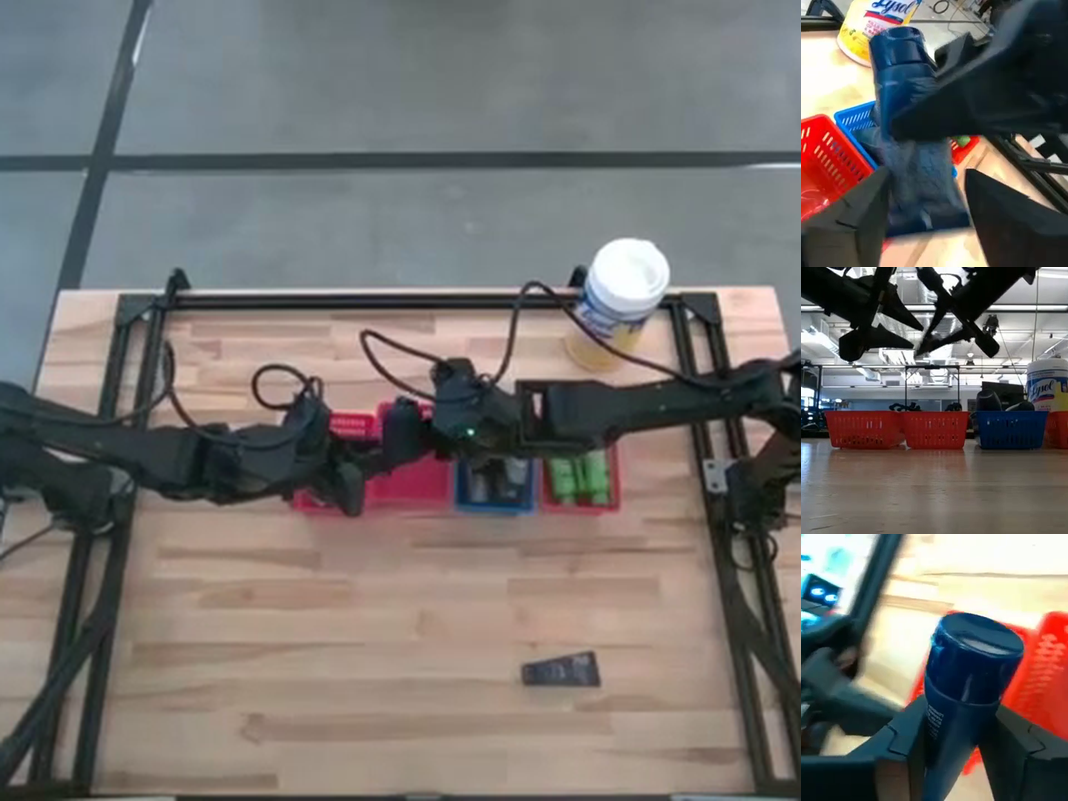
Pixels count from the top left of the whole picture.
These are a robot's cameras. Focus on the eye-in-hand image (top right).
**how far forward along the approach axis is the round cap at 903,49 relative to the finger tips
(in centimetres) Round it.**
Approx. 3 cm.

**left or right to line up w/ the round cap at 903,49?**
I'd say left.

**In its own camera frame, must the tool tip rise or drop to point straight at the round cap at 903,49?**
That's a move up.

